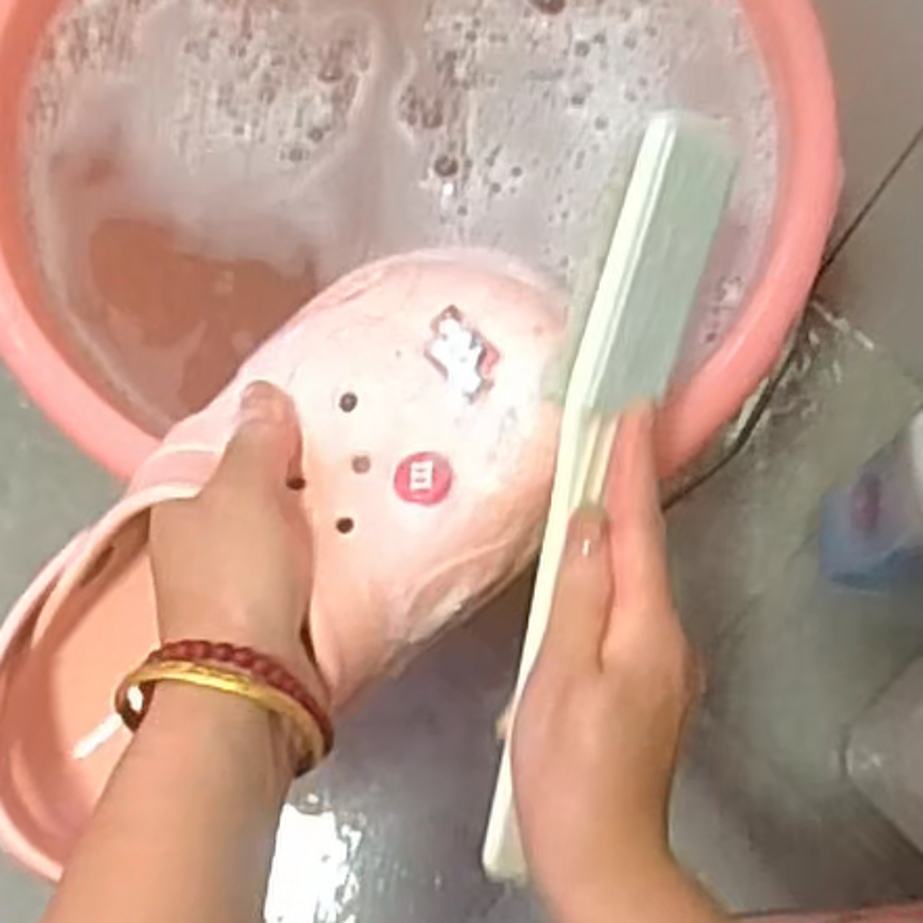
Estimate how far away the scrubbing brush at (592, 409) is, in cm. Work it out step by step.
Edges: (708, 117), (485, 865)
Physical size across the view ≈ 25.4 cm
Size in the image = √((708 - 485)² + (865 - 117)²) = 781 px
Focal length ≈ 1280 px
Distance from the camera = focal length × physical size / size in the image = 1280 × 25.4 / 781 = 41.6 cm
